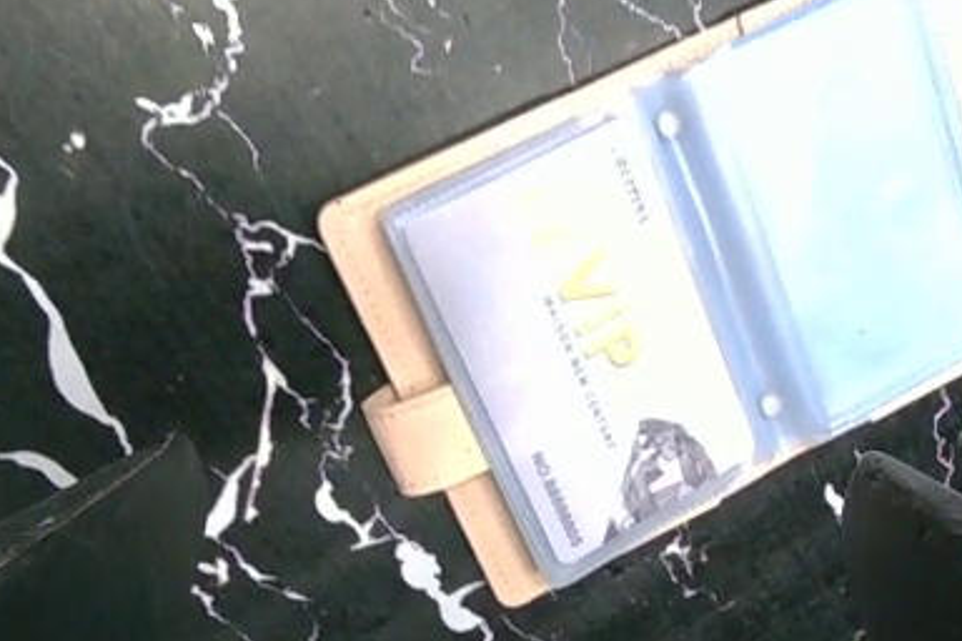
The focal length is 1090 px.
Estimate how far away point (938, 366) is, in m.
0.265
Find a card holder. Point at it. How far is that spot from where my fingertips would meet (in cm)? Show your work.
Where the fingertips would meet: pixel (514, 460), depth ≈ 14.9 cm
Card holder: pixel (710, 259), depth ≈ 24.1 cm
Forward = object depth − fingertip depth = 24.1 − 14.9 = 9.2 cm
Right of the fingertips ≈ 4.2 cm
Down from the fingertips ≈ -3.4 cm
Total distance = √(forward² + right² + down²) = √(9.2² + 4.2² + (-3.4)²) = 10.7 cm
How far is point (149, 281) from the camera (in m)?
0.218
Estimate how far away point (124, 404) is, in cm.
22.3
